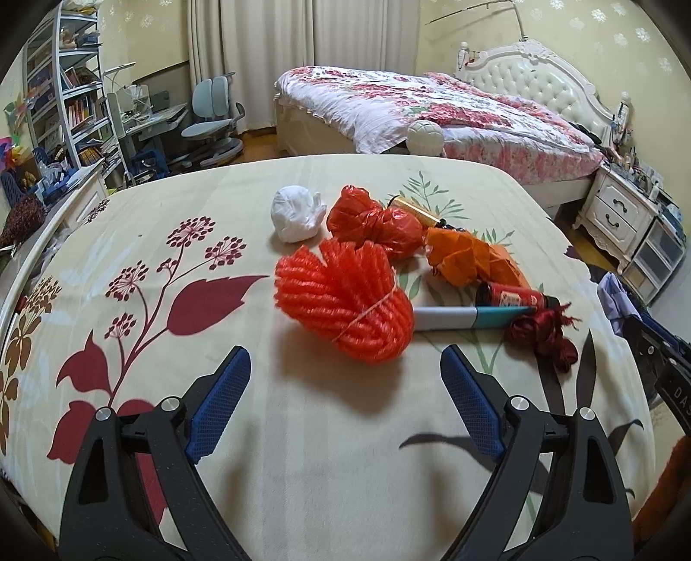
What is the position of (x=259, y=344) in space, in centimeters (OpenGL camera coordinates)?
(-5.4, -4.1, -15.6)

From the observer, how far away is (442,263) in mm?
164

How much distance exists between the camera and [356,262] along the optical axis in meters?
0.13

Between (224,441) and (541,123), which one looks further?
(541,123)

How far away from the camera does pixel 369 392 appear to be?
137 millimetres

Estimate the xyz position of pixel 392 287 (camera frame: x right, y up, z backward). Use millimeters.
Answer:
(23, -4, -132)

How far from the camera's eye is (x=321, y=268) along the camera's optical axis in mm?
133

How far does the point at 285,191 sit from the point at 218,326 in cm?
11.9

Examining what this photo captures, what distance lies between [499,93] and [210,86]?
2619 mm

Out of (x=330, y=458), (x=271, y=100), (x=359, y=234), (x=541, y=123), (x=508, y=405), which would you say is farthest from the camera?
(x=271, y=100)

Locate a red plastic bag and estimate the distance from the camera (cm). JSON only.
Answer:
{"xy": [371, 220], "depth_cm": 19.4}

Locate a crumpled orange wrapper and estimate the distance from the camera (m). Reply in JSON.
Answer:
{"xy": [470, 259], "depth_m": 0.160}

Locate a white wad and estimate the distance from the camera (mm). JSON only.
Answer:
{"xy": [295, 212], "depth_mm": 203}

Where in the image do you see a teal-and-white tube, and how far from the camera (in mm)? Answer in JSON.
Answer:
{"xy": [466, 317], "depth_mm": 150}

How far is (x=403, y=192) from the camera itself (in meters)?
0.28

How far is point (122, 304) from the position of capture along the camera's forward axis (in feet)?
0.56

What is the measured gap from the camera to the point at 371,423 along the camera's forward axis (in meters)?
0.12

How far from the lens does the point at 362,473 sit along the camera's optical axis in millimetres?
106

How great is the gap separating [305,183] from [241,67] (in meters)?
2.60

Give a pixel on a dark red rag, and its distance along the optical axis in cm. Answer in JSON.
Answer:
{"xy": [544, 337], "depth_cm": 13.4}

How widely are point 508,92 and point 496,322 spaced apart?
2.71 m

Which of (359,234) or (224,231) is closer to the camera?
(359,234)
